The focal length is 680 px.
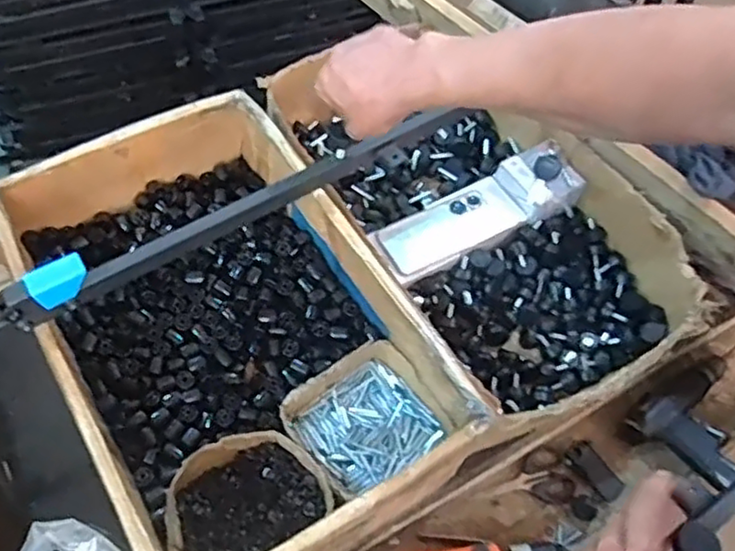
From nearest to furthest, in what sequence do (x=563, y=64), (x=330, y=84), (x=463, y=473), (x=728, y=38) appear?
(x=728, y=38) < (x=563, y=64) < (x=330, y=84) < (x=463, y=473)

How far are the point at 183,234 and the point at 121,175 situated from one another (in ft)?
0.66

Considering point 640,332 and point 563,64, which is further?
point 640,332

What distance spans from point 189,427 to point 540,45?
1.778 ft

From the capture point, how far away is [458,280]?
875 millimetres

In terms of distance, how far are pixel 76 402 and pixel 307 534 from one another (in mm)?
251

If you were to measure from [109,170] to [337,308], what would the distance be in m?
0.33

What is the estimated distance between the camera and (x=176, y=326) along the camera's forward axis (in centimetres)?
82.0

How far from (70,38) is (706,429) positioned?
1433 mm

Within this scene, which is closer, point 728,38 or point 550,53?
point 728,38

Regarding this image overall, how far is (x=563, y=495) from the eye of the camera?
2.778 feet

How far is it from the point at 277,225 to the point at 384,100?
347 millimetres

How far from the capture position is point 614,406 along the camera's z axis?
890mm

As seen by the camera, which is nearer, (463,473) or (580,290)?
(463,473)

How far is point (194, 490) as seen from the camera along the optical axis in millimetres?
733

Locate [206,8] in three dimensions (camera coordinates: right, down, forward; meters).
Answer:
(-0.389, -0.647, 1.592)

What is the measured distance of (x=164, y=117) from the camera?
81.9 centimetres

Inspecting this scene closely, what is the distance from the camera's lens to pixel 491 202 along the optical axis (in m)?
0.91

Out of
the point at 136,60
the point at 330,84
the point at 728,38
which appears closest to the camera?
the point at 728,38

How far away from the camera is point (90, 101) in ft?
5.57

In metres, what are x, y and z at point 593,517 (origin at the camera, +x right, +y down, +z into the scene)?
(0.262, 0.284, 0.834)

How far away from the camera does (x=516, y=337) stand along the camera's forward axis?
884 mm

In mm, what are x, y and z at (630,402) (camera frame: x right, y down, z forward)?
(328, 160, 895)
